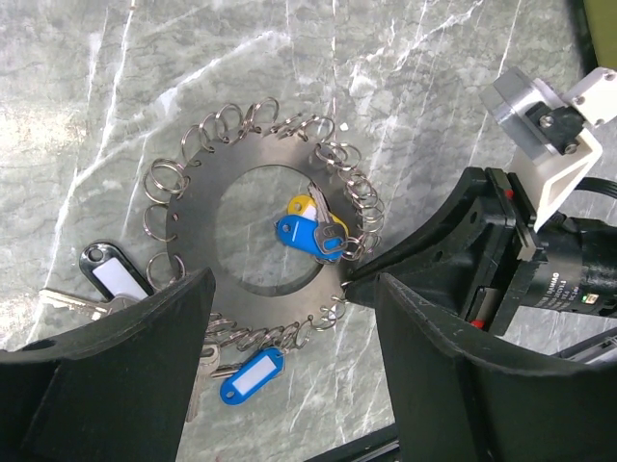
how far do the fingers have to go forward to get to the blue tag at (266,365)
Roughly is fine.
14 mm
How far left or right should I steer the arm to line up with the blue tag at (266,365)? Roughly is fine.
22 mm to the left
What's the distance to the yellow tag at (301,206) from the camera position? Roughly is fine.
258 mm
